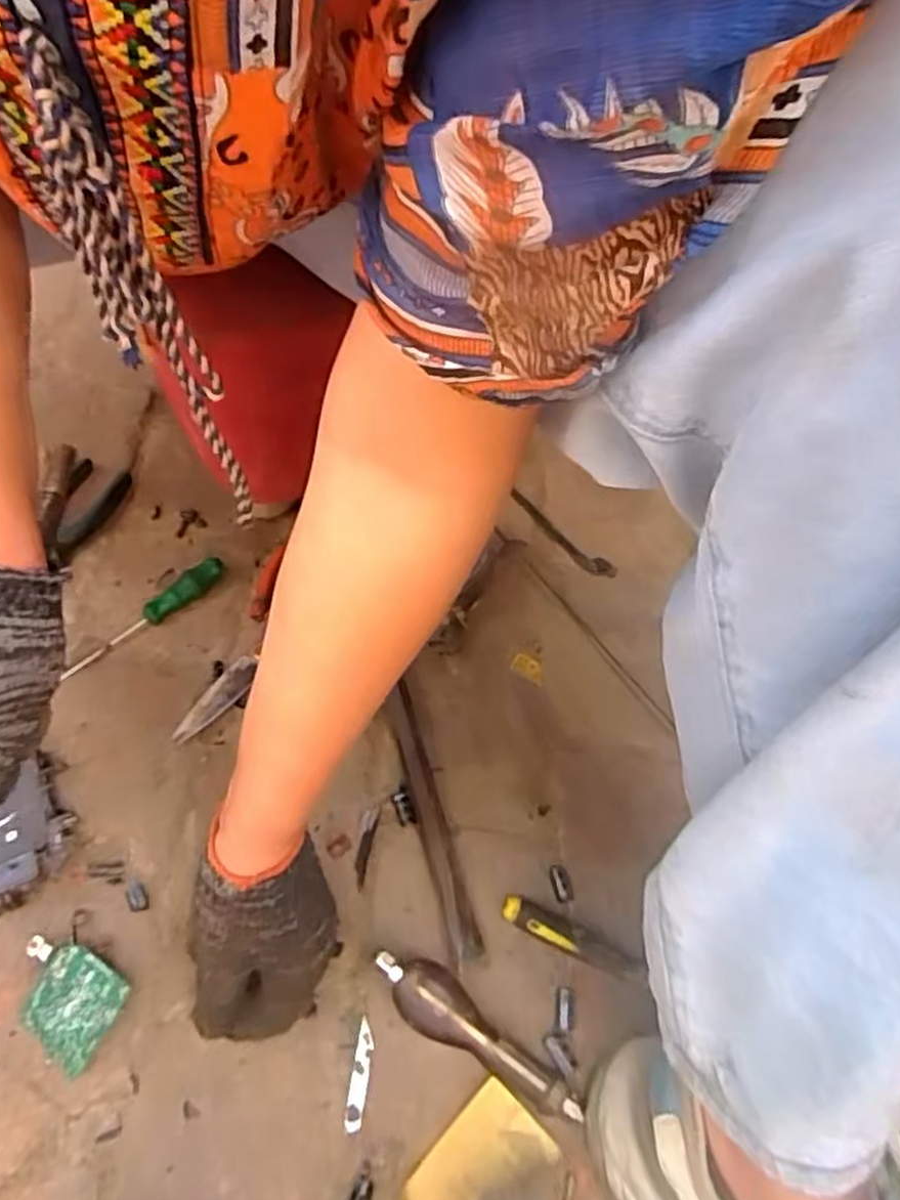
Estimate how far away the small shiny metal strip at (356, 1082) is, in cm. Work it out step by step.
Edges: (369, 1022), (350, 1135)
Actual size ≈ 6.3 cm
Apparent size = sqrt((369 - 350)^2 + (1135 - 1022)^2) = 115 px
Focal length ≈ 770 px
Distance = focal length * actual size / apparent size = 770 * 6.3 / 115 = 42.2 cm
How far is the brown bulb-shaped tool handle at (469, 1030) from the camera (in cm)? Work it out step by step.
Edges: (381, 950), (561, 1120)
Actual size ≈ 13.6 cm
Apparent size = sqrt((561 - 381)^2 + (1120 - 950)^2) = 248 px
Distance = focal length * actual size / apparent size = 770 * 13.6 / 248 = 42.2 cm
